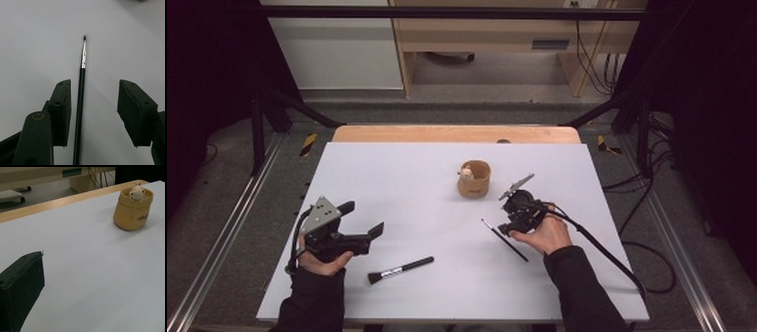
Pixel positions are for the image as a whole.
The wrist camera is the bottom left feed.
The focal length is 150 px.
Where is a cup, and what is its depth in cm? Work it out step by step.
Location: (133, 208)
Edges: (126, 230), (140, 183)
Size in pixels = √((140 - 126)² + (230 - 183)²) = 49 px
Real size ≈ 10.2 cm
Distance from the camera = focal length · real size / size in pixels = 150 · 10.2 / 49 = 31.2 cm
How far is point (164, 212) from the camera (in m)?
0.430
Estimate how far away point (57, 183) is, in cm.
224.9
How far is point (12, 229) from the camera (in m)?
0.346
